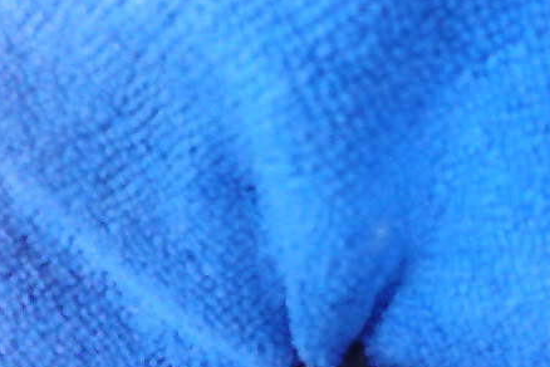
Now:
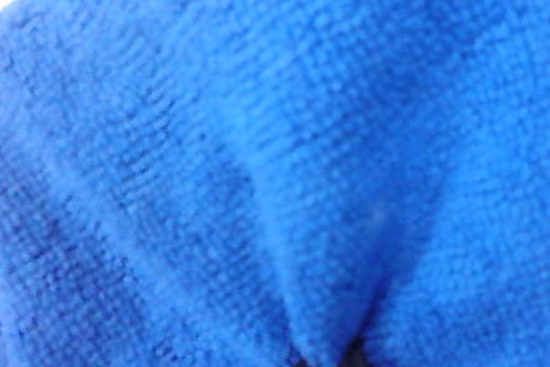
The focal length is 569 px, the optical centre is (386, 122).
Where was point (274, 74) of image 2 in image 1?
moved
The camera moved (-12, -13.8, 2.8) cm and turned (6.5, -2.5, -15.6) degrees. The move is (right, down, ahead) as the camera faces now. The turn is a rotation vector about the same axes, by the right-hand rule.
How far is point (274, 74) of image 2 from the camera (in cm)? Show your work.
Match in image 1: it moved, so can't triangulate
Depth ≈ 8.2 cm
